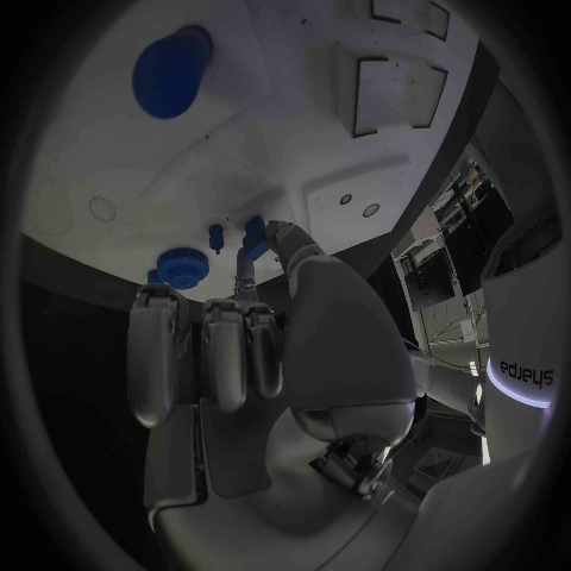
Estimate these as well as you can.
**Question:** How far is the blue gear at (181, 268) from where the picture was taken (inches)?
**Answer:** 5.9

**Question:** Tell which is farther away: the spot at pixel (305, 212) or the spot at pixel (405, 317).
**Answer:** spot at pixel (405, 317)

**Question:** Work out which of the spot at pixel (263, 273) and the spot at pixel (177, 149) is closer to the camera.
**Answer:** spot at pixel (177, 149)

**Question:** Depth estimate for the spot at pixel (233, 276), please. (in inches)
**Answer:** 9.6

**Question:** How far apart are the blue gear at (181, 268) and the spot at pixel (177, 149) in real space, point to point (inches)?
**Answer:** 4.4

